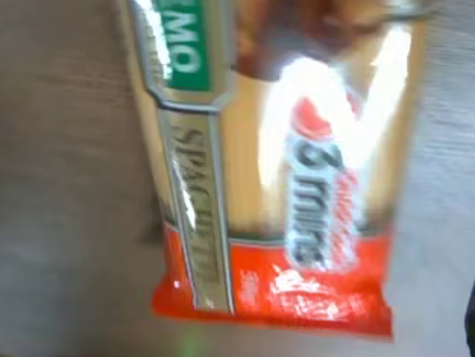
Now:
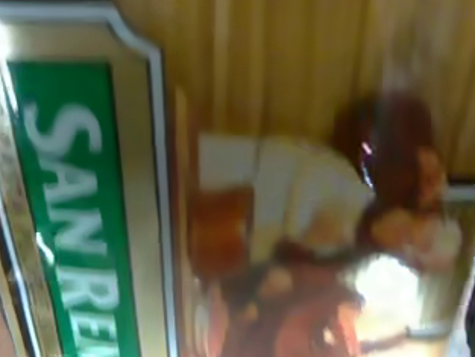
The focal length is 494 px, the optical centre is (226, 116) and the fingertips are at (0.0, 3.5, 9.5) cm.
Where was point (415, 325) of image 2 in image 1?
[400, 7]
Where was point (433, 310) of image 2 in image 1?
out of view
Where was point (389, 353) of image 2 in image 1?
[379, 33]
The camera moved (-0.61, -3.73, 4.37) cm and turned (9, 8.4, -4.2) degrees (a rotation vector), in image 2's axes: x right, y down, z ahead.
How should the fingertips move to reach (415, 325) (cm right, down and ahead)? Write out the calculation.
In image 1: (400, 7)
Lens distortion: small
With the camera's turn undone = (400, 7) rotated by (-9, -8.4, 4.2) degrees = (324, 99)
Shift in y = 99 - 325 = -226 px
Pixels from centre = 99 - 116 = -17 px
Depth = (focal length * move down - pixels from centre * move ahead) / shift = (494 * (-3.73) - (-17) * 4.37) / (-226) = (-1842.62 - (-74.29)) / (-226) = -1768.33 / (-226) = 7.8 cm
Right of the camera = (x - centre x) * depth / focal length = (415 - 226) * 7.8 / 494 = 3.0 cm
Down from the camera = (y - centre y) * depth / focal length = (325 - 116) * 7.8 / 494 = 3.3 cm
Offset = (right, down, depth) - fingertips = (3.0, 3.3, 7.8) - (0.0, 3.5, 9.5) = (3.0, -0.2, -1.7) cm
Between the fingers? maybe
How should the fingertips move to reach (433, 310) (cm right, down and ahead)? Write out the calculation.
In image 1: out of view, so can't triangulate
Depth ~ 7.6 cm
Right of the camera = (x - centre x) * depth / focal length = (433 - 226) * 7.6 / 494 = 3.2 cm
Down from the camera = (y - centre y) * depth / focal length = (310 - 116) * 7.6 / 494 = 3.0 cm
Offset = (right, down, depth) - fingertips = (3.2, 3.0, 7.6) - (0.0, 3.5, 9.5) = (3.2, -0.5, -1.9) cm
Between the fingers? maybe
